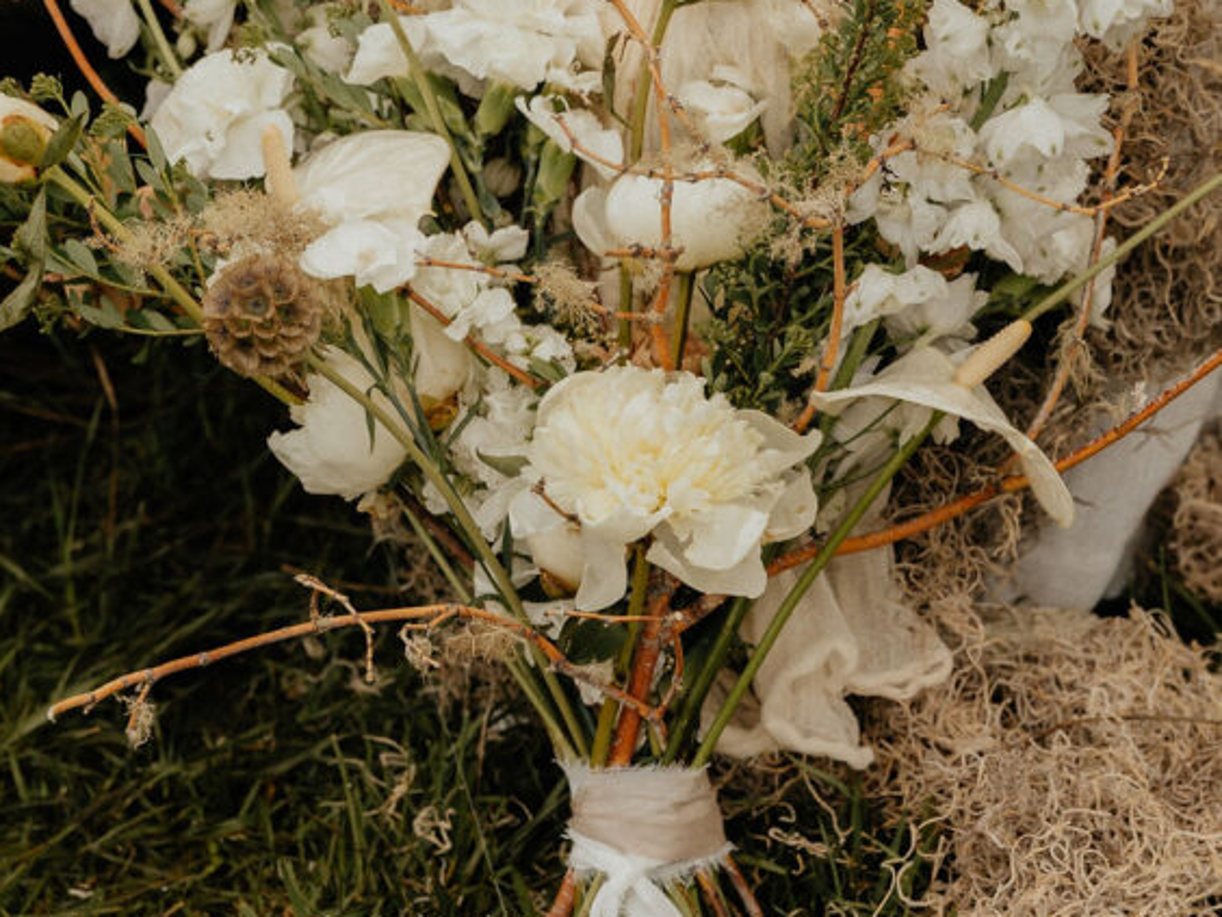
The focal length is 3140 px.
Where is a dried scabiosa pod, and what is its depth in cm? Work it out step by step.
Pixel: (263, 315)
Edge pixels: (254, 248), (274, 378)
Span in pixels = √((274 - 254)² + (378 - 248)²) = 132 px
True span ≈ 4.3 cm
Depth = focal length × true span / span in pixels = 3140 × 4.3 / 132 = 102.3 cm
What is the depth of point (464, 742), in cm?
129.0
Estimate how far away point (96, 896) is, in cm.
126.9
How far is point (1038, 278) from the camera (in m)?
1.105
